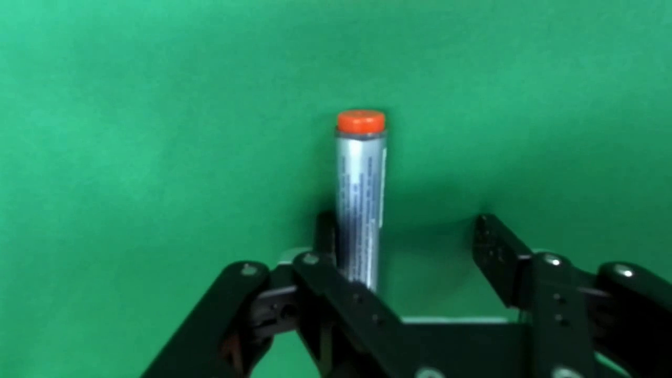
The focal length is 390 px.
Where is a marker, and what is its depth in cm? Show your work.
Pixel: (360, 130)
Edge pixels: (336, 200), (382, 200)
Span in pixels = 382 − 336 = 46 px
Real span ≈ 1.7 cm
Depth = focal length × real span / span in pixels = 390 × 1.7 / 46 = 14.4 cm
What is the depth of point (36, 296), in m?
0.178
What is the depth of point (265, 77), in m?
0.141
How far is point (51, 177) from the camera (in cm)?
15.6
